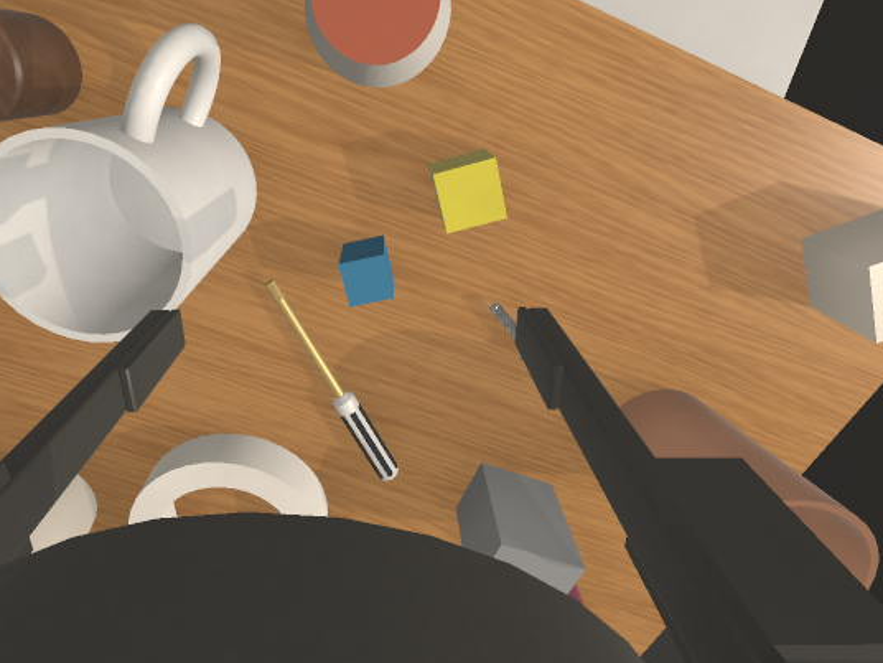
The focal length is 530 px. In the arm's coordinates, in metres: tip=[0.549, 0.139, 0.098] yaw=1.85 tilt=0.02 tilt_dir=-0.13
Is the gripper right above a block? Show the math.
Block: at (366, 271)
Going straight down, the gripper lands at: (362, 230)
Error right in the picture ≈ 0.003 m
Error up in the picture ≈ -0.010 m
Picture right, in the arm's axes = (cos(yaw), sin(yaw)) = (cos(1.85), sin(1.85)) = (-0.276, 0.961)
Picture up, in the arm's axes = (-sin(yaw), cos(yaw)) = (-0.961, -0.276)
Move = error right × picture right + error up × picture up = 0.003 × (-0.276, 0.961) + (-0.010) × (-0.961, -0.276) = (0.009, 0.006) m
New position = tip + move = (0.549, 0.139) + (0.009, 0.006) = (0.558, 0.145) m
Distance to move = √(0.009² + 0.006²) = 0.011 m
Lined up (within 0.02 m)? 0.011 < 0.02, so yes
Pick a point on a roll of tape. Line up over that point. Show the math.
Roll of tape: at (231, 469)
Going straight down, the gripper lands at: (362, 230)
Error right in the picture ≈ -0.070 m
Error up in the picture ≈ -0.122 m
Picture right, in the arm's axes = (cos(yaw), sin(yaw)) = (cos(1.85), sin(1.85)) = (-0.276, 0.961)
Picture up, in the arm's axes = (-sin(yaw), cos(yaw)) = (-0.961, -0.276)
Move = error right × picture right + error up × picture up = -0.070 × (-0.276, 0.961) + (-0.122) × (-0.961, -0.276) = (0.137, -0.034) m
New position = tip + move = (0.549, 0.139) + (0.137, -0.034) = (0.686, 0.105) m
Distance to move = √(0.137² + (-0.034)²) = 0.141 m
Already lined up (within 0.02 m)? 0.141 ≥ 0.02, so no
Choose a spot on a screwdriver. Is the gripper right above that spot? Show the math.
Screwdriver: at (343, 399)
Going straight down, the gripper lands at: (362, 230)
Error right in the picture ≈ -0.011 m
Error up in the picture ≈ -0.088 m
Picture right, in the arm's axes = (cos(yaw), sin(yaw)) = (cos(1.85), sin(1.85)) = (-0.276, 0.961)
Picture up, in the arm's axes = (-sin(yaw), cos(yaw)) = (-0.961, -0.276)
Move = error right × picture right + error up × picture up = -0.011 × (-0.276, 0.961) + (-0.088) × (-0.961, -0.276) = (0.088, 0.014) m
New position = tip + move = (0.549, 0.139) + (0.088, 0.014) = (0.637, 0.153) m
Distance to move = √(0.088² + 0.014²) = 0.089 m
Lined up (within 0.02 m)? 0.089 ≥ 0.02, so no
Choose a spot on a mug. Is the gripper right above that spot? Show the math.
Mug: at (102, 213)
Going straight down, the gripper lands at: (362, 230)
Error right in the picture ≈ -0.113 m
Error up in the picture ≈ 0.014 m
Picture right, in the arm's axes = (cos(yaw), sin(yaw)) = (cos(1.85), sin(1.85)) = (-0.276, 0.961)
Picture up, in the arm's axes = (-sin(yaw), cos(yaw)) = (-0.961, -0.276)
Move = error right × picture right + error up × picture up = -0.113 × (-0.276, 0.961) + 0.014 × (-0.961, -0.276) = (0.018, -0.112) m
New position = tip + move = (0.549, 0.139) + (0.018, -0.112) = (0.567, 0.027) m
Distance to move = √(0.018² + (-0.112)²) = 0.113 m
Lined up (within 0.02 m)? 0.113 ≥ 0.02, so no
